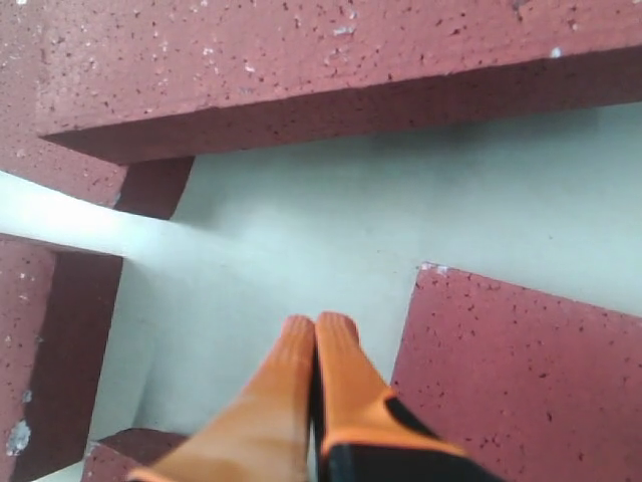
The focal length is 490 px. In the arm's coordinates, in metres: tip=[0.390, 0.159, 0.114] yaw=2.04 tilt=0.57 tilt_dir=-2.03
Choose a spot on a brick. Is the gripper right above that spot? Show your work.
Brick: pixel (58, 290)
Spot straight below the gripper: (409, 309)
Error right in the image ~ -0.168 m
Error up in the image ~ 0.007 m
Image right, in the arm's axes = (cos(yaw), sin(yaw)) = (cos(2.04), sin(2.04)) = (-0.452, 0.892)
Image up, in the arm's axes = (-sin(yaw), cos(yaw)) = (-0.892, -0.452)
Move = error right * image right + error up * image up = -0.168 * (-0.452, 0.892) + 0.007 * (-0.892, -0.452) = (0.070, -0.153) m
Target = tip + move = (0.390, 0.159) + (0.070, -0.153) = (0.460, 0.006) m
Length of the move = sqrt(0.070**2 + (-0.153)**2) = 0.168 m
Lined up (within 0.02 m)? 0.168 >= 0.02, so no
